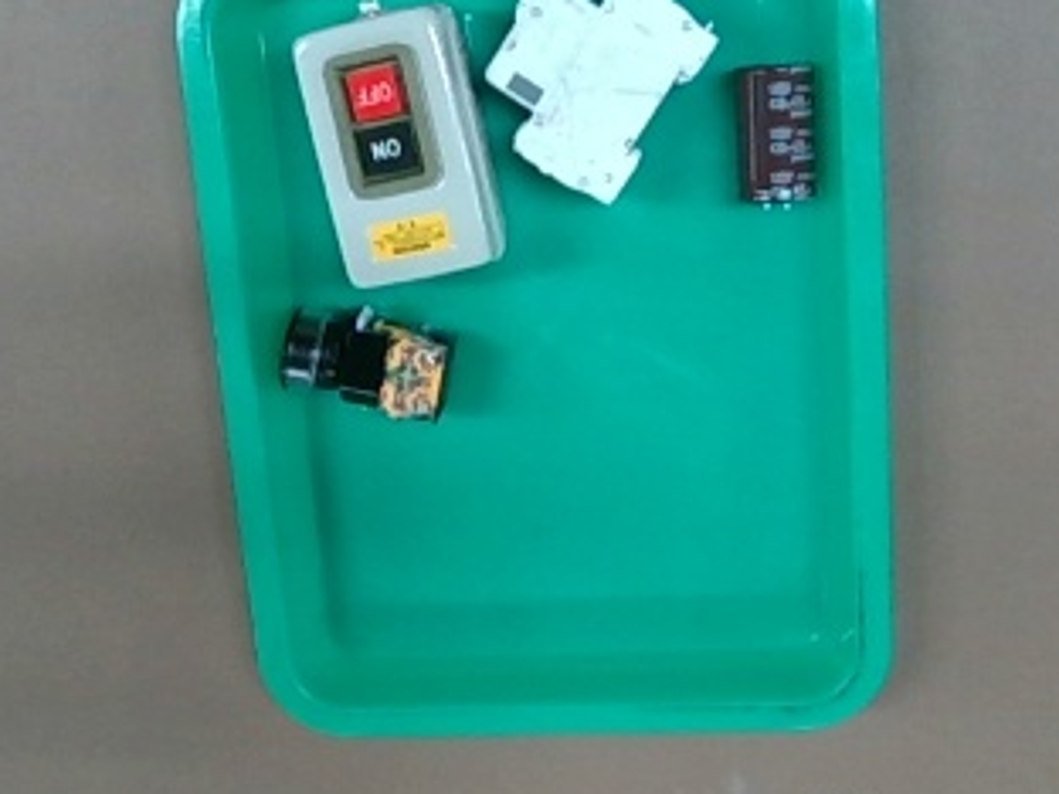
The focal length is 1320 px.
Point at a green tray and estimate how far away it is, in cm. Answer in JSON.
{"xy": [571, 561], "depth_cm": 56.0}
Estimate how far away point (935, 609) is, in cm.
54.5
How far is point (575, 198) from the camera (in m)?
0.525
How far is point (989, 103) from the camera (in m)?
0.498
